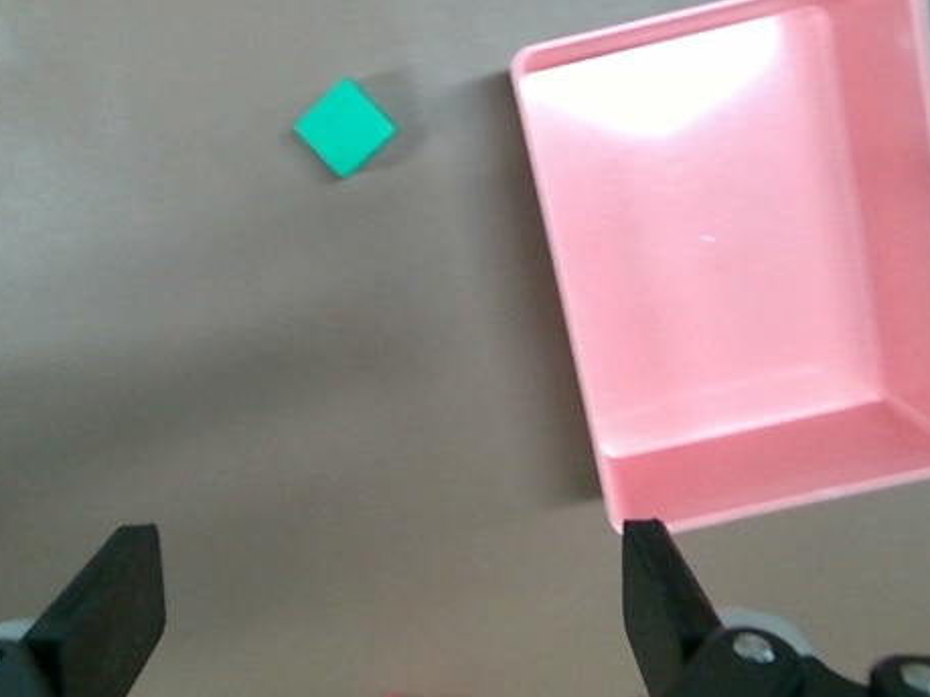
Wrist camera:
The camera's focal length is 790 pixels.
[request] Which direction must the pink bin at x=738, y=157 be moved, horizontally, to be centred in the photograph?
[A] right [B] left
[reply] B
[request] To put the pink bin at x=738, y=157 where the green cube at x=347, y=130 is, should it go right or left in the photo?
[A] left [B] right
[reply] A
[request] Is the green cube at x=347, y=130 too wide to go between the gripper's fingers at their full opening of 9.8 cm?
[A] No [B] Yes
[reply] A
